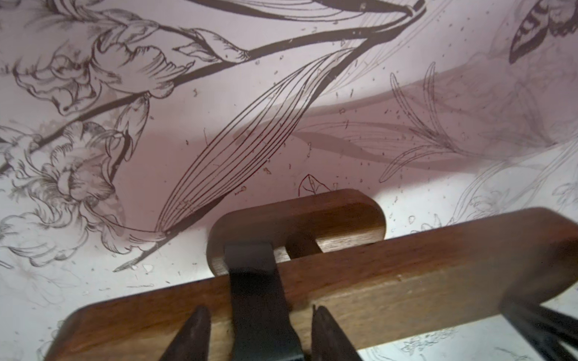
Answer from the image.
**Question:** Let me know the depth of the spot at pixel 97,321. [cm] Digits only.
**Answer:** 9.3

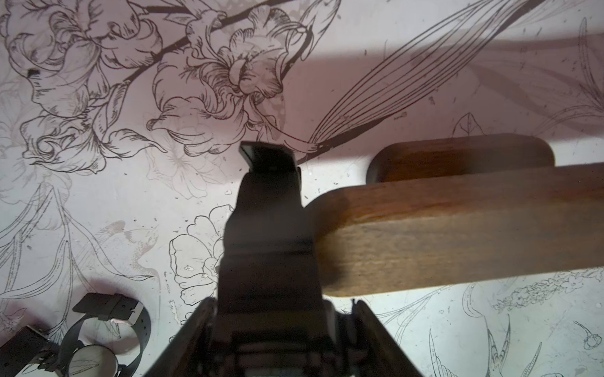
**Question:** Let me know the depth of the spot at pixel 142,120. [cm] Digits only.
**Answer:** 14.4

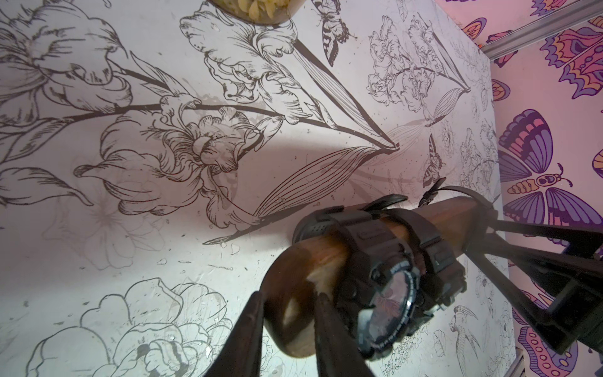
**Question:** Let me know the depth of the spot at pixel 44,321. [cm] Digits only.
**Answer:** 10.8

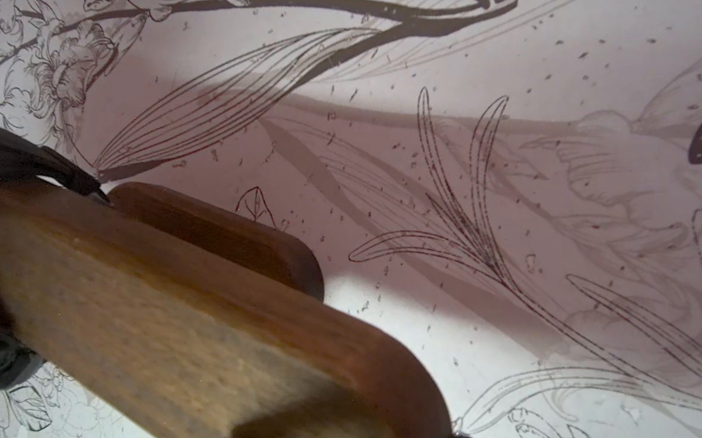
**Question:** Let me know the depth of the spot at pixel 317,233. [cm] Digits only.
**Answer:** 17.9

